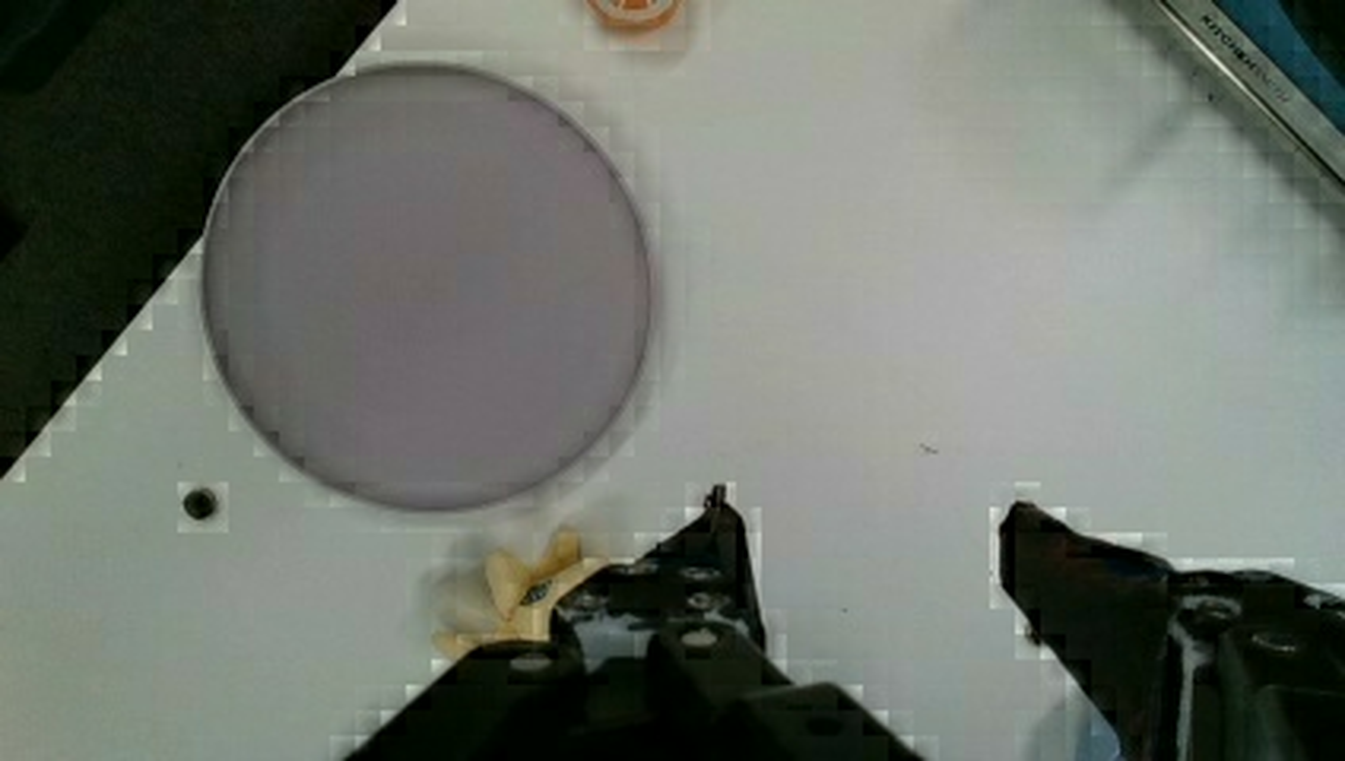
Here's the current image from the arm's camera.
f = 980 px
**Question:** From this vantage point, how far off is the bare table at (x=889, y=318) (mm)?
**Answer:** 519 mm

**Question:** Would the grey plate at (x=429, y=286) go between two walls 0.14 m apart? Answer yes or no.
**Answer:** no

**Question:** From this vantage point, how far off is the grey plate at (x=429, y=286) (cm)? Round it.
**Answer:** 50 cm

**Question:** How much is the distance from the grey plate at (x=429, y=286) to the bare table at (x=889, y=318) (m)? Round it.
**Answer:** 0.24 m

